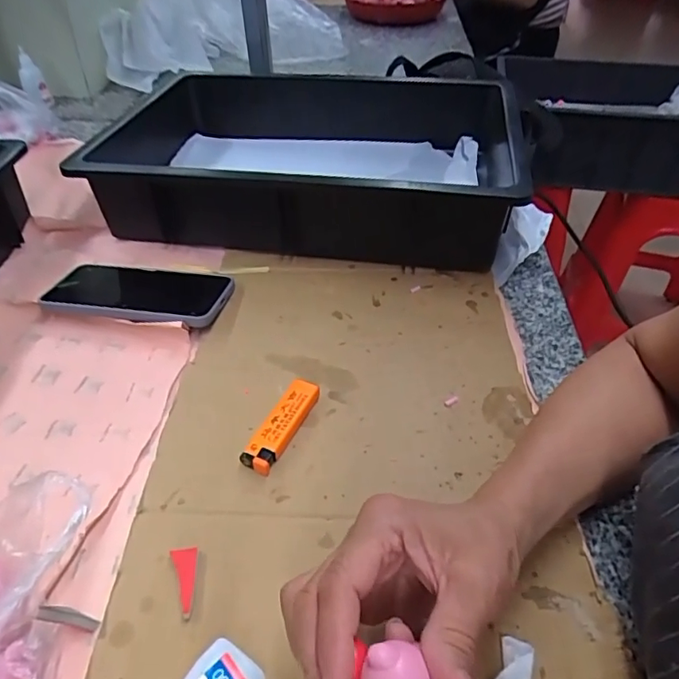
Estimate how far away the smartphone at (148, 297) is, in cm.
49.6
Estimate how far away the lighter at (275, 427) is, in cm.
39.1
